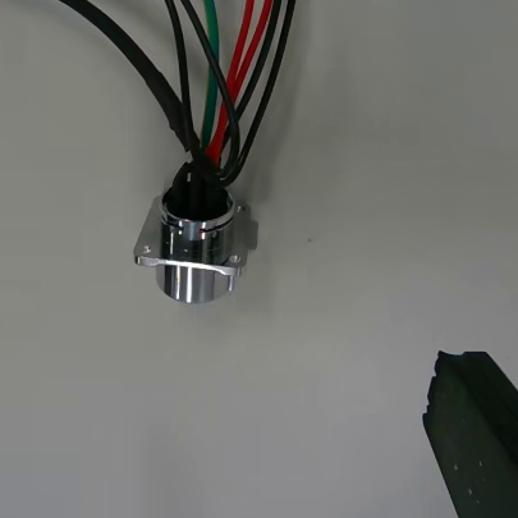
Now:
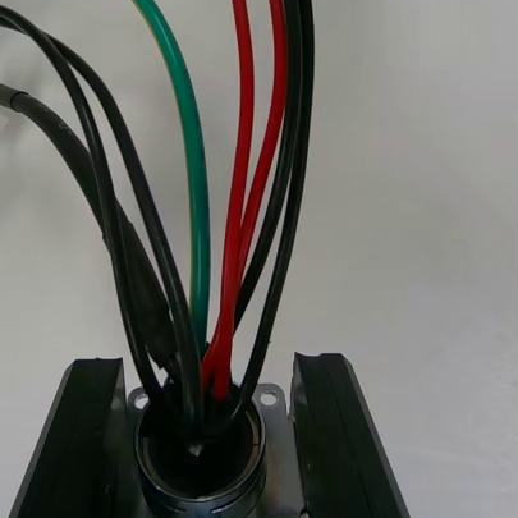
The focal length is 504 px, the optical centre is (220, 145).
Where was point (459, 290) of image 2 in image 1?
out of view
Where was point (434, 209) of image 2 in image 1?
out of view
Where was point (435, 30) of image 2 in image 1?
out of view
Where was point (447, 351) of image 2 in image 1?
out of view
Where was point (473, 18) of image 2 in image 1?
out of view
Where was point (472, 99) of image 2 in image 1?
out of view
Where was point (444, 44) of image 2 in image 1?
out of view
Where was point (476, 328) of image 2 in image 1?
out of view
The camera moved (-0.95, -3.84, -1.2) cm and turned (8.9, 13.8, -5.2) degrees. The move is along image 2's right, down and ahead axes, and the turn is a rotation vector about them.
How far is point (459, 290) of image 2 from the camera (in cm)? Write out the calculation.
Same point in image 1: out of view, so can't triangulate
Depth by eye ≈ 17.0 cm
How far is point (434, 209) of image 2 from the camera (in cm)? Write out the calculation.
Same point in image 1: out of view, so can't triangulate
Depth by eye ≈ 17.2 cm
